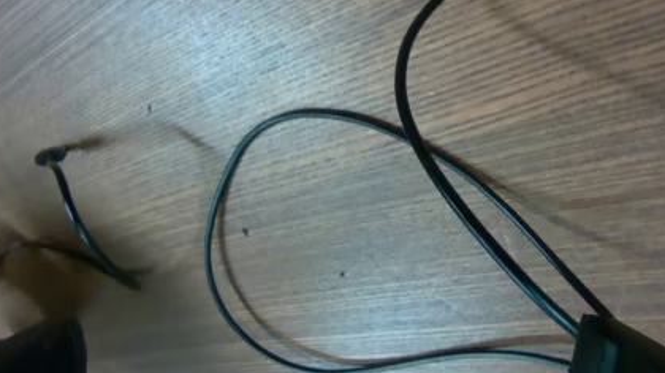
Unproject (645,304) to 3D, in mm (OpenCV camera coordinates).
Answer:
(117, 44, 193)

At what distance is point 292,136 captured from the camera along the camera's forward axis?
229mm

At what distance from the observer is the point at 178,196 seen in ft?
0.897

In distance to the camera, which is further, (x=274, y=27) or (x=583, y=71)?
(x=274, y=27)

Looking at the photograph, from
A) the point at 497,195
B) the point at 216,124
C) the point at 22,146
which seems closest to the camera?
the point at 497,195

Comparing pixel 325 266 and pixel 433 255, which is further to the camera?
pixel 325 266

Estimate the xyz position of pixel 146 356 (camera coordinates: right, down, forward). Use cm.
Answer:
(-12.2, 11.1, 34.4)

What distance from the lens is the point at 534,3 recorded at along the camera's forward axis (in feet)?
0.549

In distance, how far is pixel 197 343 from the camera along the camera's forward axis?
1.035 feet

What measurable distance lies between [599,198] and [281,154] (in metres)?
0.132

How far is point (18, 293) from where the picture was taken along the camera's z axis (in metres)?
0.382

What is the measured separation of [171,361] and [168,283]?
2.44 inches

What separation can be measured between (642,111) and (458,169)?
0.216 feet

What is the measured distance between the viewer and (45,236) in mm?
339

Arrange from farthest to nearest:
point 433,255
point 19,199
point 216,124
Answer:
point 19,199, point 216,124, point 433,255

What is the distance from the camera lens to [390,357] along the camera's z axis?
0.840 ft

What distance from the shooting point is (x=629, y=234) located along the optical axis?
0.608ft

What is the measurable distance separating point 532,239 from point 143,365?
27.1 centimetres

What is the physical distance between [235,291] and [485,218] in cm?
14.5

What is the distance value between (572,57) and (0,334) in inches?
17.95

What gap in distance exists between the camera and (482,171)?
0.652ft

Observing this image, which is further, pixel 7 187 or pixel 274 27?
pixel 7 187

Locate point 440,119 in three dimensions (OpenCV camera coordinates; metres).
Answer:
(0.042, -0.026, 0.197)
